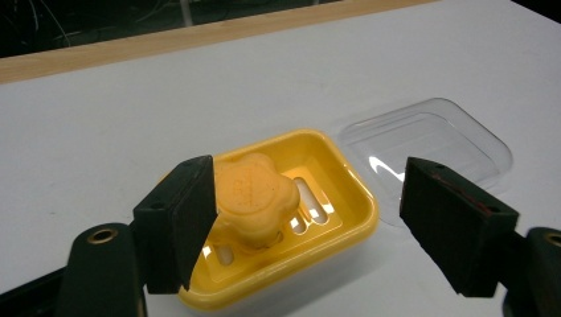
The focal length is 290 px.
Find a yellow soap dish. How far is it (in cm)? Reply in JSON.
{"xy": [334, 221], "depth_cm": 20.2}
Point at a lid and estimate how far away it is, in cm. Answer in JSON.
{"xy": [429, 131], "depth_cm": 27.5}
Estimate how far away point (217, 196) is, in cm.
16.7
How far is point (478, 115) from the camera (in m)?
0.293
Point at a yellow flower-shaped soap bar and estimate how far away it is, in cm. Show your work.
Location: (258, 194)
Endpoints: (251, 250), (258, 154)
Apparent size = √((258 - 251)² + (250 - 154)²) = 96 px
Physical size ≈ 6.1 cm
Distance from the camera = focal length × physical size / apparent size = 290 × 6.1 / 96 = 18.4 cm
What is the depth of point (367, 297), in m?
0.180
